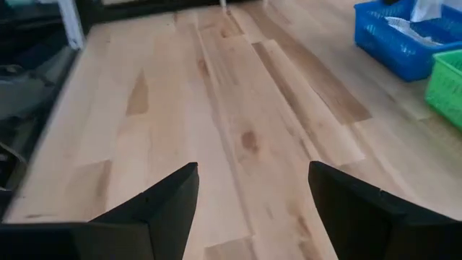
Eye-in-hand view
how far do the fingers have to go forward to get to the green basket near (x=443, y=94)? Approx. 16.2 centimetres
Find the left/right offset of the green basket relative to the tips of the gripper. Right: 22.1 centimetres
